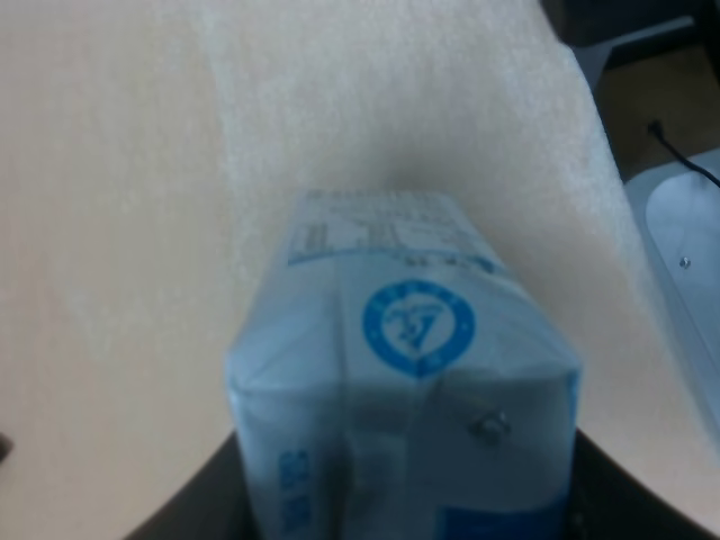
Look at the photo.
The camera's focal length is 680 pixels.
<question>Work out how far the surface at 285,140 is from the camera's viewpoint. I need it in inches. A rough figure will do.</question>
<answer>About 17 inches from the camera.</answer>
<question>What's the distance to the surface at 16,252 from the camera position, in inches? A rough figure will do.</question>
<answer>It's about 16 inches away.</answer>
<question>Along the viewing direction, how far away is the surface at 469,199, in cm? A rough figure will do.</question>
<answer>I'd say 41 centimetres.</answer>
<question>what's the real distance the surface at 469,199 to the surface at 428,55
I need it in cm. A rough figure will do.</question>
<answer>The distance is about 10 centimetres.</answer>
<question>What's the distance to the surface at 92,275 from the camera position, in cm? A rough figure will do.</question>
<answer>Close to 40 centimetres.</answer>
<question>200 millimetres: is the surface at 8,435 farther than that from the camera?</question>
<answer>Yes</answer>
